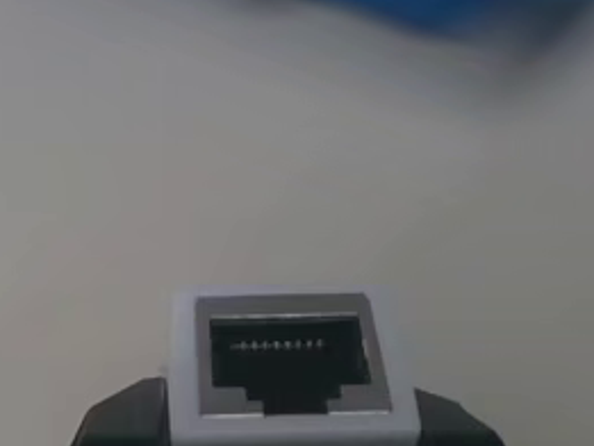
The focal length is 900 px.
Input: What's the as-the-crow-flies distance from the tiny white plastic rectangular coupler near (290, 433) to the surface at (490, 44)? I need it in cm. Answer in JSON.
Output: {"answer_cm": 11.6}
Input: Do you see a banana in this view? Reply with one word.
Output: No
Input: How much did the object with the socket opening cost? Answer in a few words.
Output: I can't tell its price.
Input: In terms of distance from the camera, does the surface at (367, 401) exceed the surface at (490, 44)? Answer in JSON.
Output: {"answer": false}
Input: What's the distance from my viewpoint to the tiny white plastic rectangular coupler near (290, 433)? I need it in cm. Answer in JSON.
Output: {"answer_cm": 7.3}
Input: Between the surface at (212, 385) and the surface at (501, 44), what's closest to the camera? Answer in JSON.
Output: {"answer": "surface at (212, 385)"}
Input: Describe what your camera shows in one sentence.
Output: A white piece with an Ethernet-style socket facing the camera sits between two dark gripper fingers, above a plain, blurry greyish surface with a blurred blue shape at the top.
